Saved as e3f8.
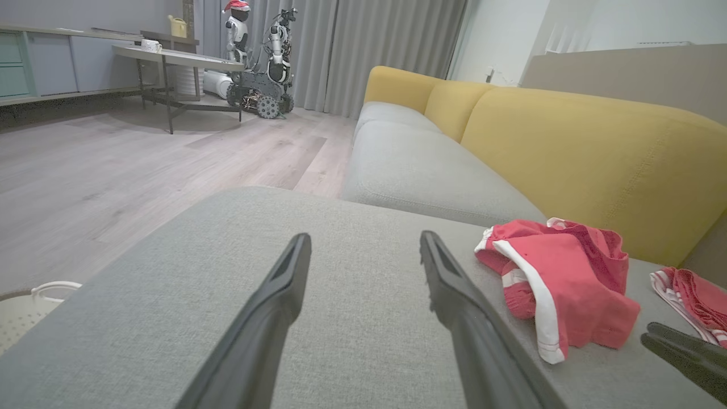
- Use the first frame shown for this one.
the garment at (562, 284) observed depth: 26 cm.
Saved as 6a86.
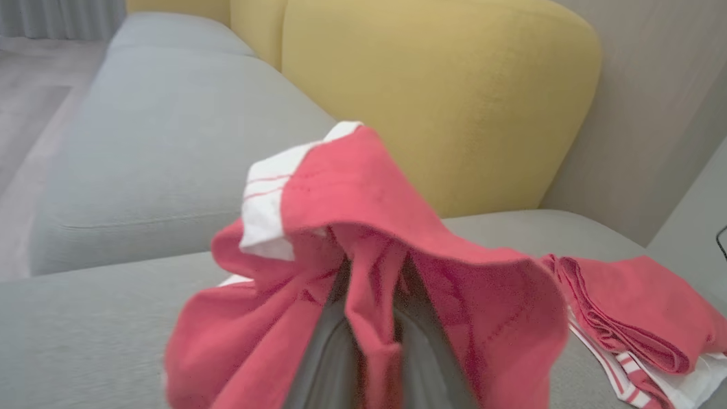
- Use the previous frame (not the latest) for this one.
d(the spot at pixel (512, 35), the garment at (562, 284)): 224 cm.
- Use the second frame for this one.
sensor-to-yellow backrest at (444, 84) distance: 59 cm.
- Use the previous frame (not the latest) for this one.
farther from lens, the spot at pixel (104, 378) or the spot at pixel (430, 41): The spot at pixel (430, 41).
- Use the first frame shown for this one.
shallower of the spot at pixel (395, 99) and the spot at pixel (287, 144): The spot at pixel (287, 144).
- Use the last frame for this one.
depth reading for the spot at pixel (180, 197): 46 cm.
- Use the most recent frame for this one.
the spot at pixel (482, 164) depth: 59 cm.
